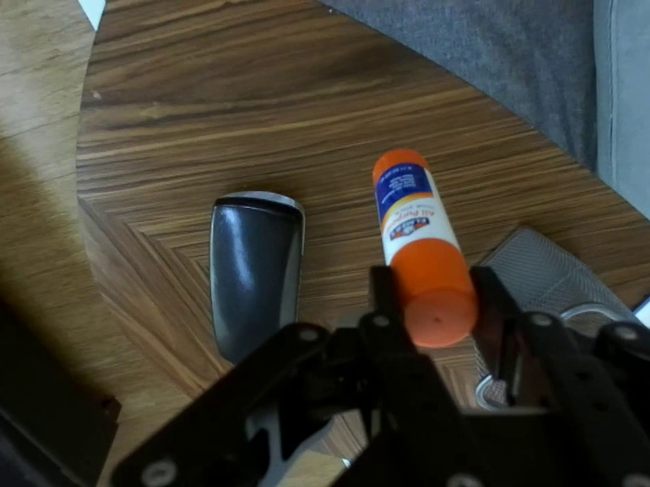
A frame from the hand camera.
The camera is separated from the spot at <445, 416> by 0.08 metres.
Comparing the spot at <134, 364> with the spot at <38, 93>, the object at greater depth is the spot at <134, 364>.
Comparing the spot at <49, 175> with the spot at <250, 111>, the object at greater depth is the spot at <49, 175>.
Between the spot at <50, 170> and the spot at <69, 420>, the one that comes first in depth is the spot at <50, 170>.
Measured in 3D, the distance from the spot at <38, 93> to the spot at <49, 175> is 0.21 metres.
